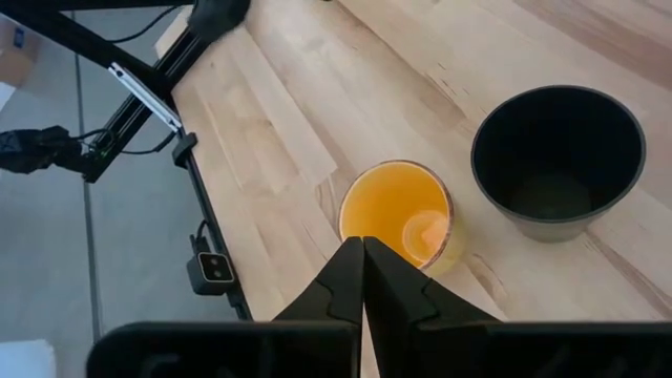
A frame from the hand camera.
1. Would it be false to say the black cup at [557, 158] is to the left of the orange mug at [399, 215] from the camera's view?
yes
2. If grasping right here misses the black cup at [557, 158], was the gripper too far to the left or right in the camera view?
left
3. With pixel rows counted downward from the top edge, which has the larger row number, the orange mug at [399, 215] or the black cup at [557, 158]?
the orange mug
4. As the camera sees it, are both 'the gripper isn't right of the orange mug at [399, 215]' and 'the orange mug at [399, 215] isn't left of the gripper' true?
yes
